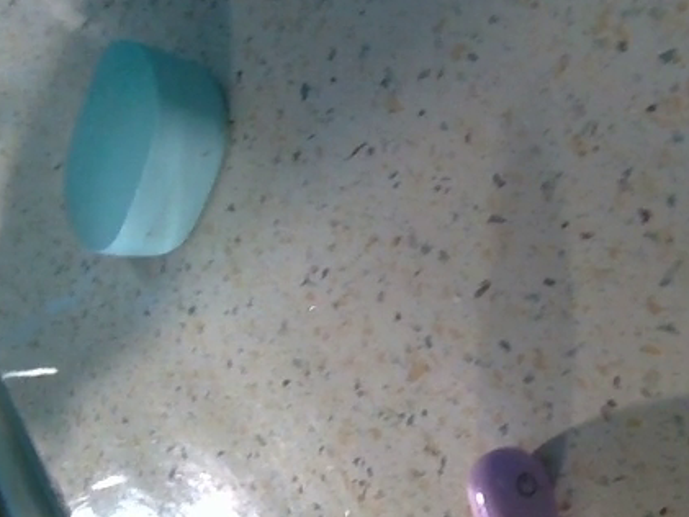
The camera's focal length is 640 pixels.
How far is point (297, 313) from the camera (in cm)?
16.6
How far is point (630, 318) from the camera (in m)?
0.12
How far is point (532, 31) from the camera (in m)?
0.12
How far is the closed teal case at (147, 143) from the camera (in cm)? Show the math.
True size ≈ 5.6 cm
Opposite edges: (111, 254), (177, 56)
Apparent size = sqrt((177 - 111)^2 + (254 - 56)^2) = 209 px
Depth = focal length * true size / apparent size = 640 * 5.6 / 209 = 17.1 cm
